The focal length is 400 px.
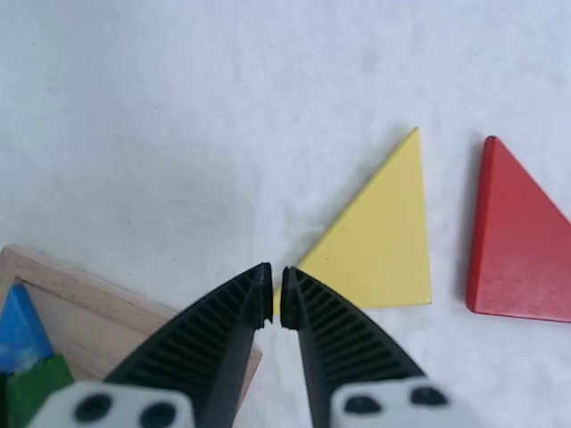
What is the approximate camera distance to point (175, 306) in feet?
0.611

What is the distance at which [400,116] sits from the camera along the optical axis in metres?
0.164

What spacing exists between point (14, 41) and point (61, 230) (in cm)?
8.9

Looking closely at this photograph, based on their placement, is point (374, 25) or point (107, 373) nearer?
point (374, 25)

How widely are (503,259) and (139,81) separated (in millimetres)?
167

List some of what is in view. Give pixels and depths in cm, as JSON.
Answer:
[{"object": "flat yellow triangle", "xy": [379, 242], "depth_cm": 16.4}, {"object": "flat red triangle", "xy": [517, 245], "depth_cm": 15.5}]

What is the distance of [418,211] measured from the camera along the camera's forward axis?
0.161 m

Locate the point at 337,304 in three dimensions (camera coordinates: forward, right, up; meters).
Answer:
(0.110, 0.015, -0.026)

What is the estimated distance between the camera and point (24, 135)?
0.618 feet

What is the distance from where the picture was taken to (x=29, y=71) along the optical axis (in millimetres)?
186

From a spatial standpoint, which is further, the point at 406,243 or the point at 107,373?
the point at 107,373

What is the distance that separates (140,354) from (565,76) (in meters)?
0.175

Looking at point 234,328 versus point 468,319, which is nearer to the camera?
point 234,328

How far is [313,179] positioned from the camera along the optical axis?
0.171 metres

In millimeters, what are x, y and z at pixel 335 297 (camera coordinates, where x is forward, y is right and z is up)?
(113, 15, -25)

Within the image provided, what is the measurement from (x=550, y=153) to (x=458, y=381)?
3.92 inches

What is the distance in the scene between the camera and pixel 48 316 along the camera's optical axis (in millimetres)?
188

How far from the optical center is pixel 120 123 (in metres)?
0.181
